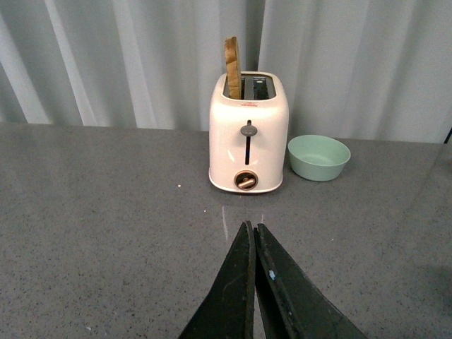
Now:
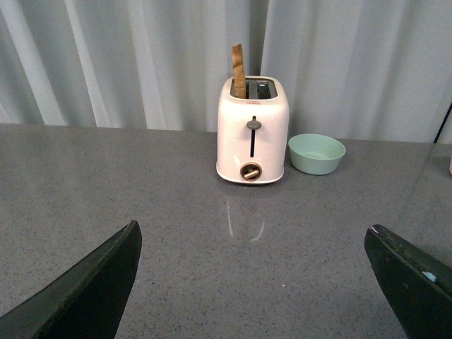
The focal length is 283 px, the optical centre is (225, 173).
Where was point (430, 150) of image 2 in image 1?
[441, 152]
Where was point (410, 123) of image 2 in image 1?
[420, 122]
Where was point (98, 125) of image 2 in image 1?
[84, 123]
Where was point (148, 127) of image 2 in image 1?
[138, 125]
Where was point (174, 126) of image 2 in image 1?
[165, 124]
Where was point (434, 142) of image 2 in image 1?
[445, 142]
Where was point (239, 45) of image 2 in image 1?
[233, 38]
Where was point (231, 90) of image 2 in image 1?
[224, 88]
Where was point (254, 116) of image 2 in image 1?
[249, 121]
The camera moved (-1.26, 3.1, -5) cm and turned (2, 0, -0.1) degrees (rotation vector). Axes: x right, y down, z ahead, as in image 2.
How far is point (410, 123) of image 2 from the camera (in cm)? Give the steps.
Same point in image 1: (420, 122)
Lens distortion: small
Corrected for the turn = (420, 122) rotated by (-2, 0, 0.1) degrees = (419, 132)
Disparity in x = 419 - 410 = 9 px, too small to triangulate
Depth by eye: about 71.6 cm
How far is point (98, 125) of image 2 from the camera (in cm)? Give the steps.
Same point in image 1: (84, 123)
Lens distortion: small
Corrected for the turn = (84, 123) rotated by (-2, 0, 0.1) degrees = (85, 133)
Disparity in x = 85 - 98 = -13 px
Pixels from centre = 85 - 225 = -140 px
Depth = (focal length * move right - pixels from centre * move ahead) / disparity = (283 * (-1.26) - (-140) * (-5)) / (-13) = (-356.58 - 700) / (-13) = -1056.58 / (-13) = 81.3 cm
